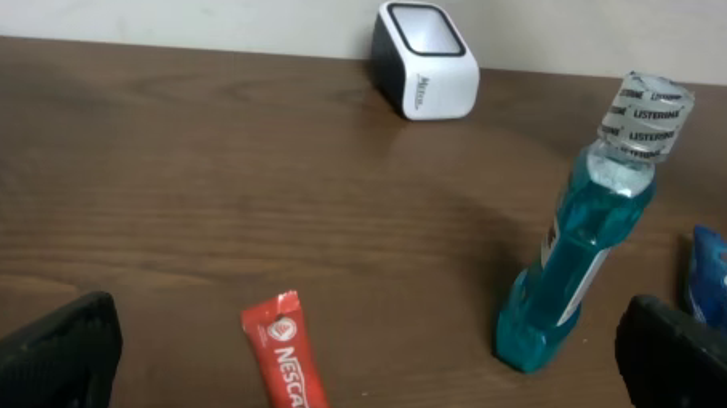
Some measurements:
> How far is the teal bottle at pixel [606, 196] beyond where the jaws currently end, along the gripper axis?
Something like 13.7 cm.
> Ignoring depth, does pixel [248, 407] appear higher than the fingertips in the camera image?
No.
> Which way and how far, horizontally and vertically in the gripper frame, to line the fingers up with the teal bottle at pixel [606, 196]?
It's 11.4 cm right and 5.9 cm down.
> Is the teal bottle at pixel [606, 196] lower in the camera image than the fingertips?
No.
